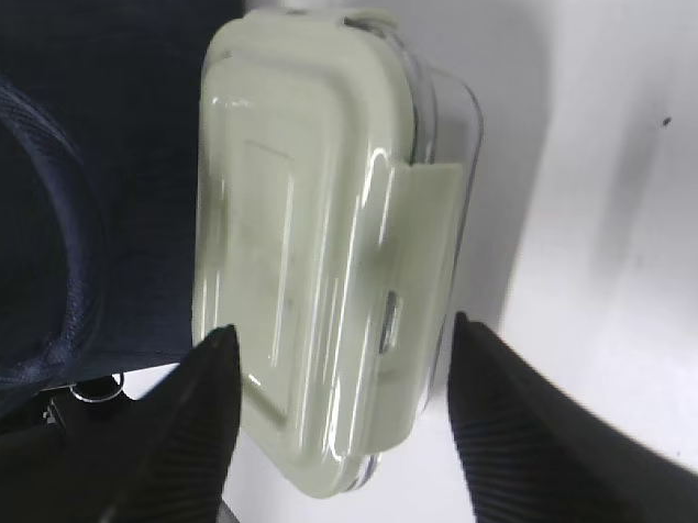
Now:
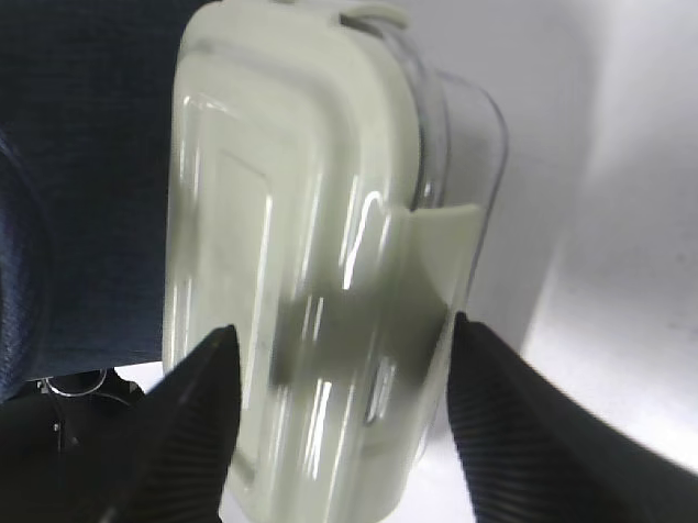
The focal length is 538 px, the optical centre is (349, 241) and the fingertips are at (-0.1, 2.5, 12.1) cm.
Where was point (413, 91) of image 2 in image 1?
[407, 74]
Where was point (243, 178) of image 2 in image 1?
[267, 161]
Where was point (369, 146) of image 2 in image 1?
[374, 117]
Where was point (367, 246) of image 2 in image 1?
[376, 198]
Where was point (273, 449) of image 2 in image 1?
[303, 387]
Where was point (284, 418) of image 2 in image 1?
[311, 357]
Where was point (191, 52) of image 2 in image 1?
[217, 61]
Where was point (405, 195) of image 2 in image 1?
[404, 153]
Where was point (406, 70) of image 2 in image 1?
[401, 59]
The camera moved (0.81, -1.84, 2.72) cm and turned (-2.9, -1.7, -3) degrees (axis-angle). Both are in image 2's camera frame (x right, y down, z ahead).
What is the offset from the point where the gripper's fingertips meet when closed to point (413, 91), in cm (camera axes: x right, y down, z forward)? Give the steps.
Same point in image 1: (407, 74)
Lens distortion: small
Corrected for the turn = (407, 74) rotated by (2.9, 1.7, 3) degrees = (434, 47)
Parallax in y = 47 − 91 = -44 px
Pixels from centre = 47 − 241 = -194 px
Depth = (focal length × move down − pixels from centre × move ahead) ÷ parallax = (538 × (-1.84) − (-194) × 2.72) ÷ (-44) = (-989.92 − (-527.68)) ÷ (-44) = -462.24 ÷ (-44) = 10.5 cm
Right of the camera = (x − centre x) × depth ÷ focal length = (413 − 349) × 10.5 ÷ 538 = 1.2 cm
Down from the camera = (y − centre y) × depth ÷ focal length = (91 − 241) × 10.5 ÷ 538 = -2.9 cm
Offset = (right, down, depth) − fingertips = (1.2, -2.9, 10.5) − (-0.1, 2.5, 12.1) = (1.3, -5.4, -1.6) cm
Between the fingers? no
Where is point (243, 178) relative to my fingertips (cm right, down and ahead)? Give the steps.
Same point in image 1: (267, 161)
Lens distortion: small
Corrected for the turn = (267, 161) rotated by (2.9, 1.7, 3) degrees = (288, 130)
Parallax in y = 130 − 178 = -48 px
Pixels from centre = 130 − 241 = -111 px
Depth = (focal length × move down − pixels from centre × move ahead) ÷ parallax = (538 × (-1.84) − (-111) × 2.72) ÷ (-48) = (-989.92 − (-301.92)) ÷ (-48) = -688 ÷ (-48) = 14.3 cm
Right of the camera = (x − centre x) × depth ÷ focal length = (243 − 349) × 14.3 ÷ 538 = -2.8 cm
Down from the camera = (y − centre y) × depth ÷ focal length = (178 − 241) × 14.3 ÷ 538 = -1.7 cm
Offset = (right, down, depth) − fingertips = (-2.8, -1.7, 14.3) − (-0.1, 2.5, 12.1) = (-2.7, -4.2, 2.2) cm
Between the fingers? no
